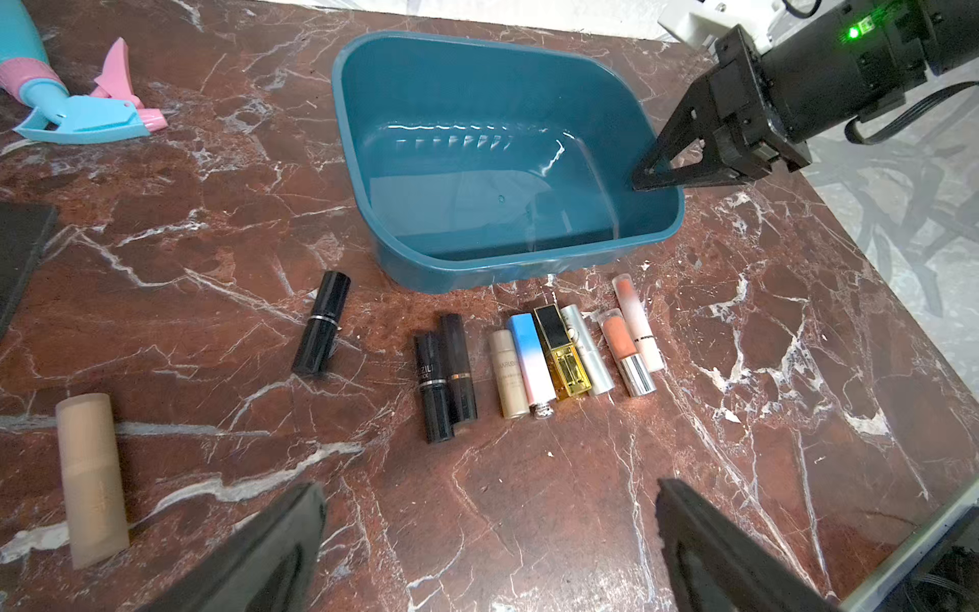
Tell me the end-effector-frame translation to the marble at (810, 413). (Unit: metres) 0.338 meters right / 0.168 meters down / 0.208 meters forward
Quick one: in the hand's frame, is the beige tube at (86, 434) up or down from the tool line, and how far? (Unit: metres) 0.059 meters down
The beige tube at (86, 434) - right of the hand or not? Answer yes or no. no
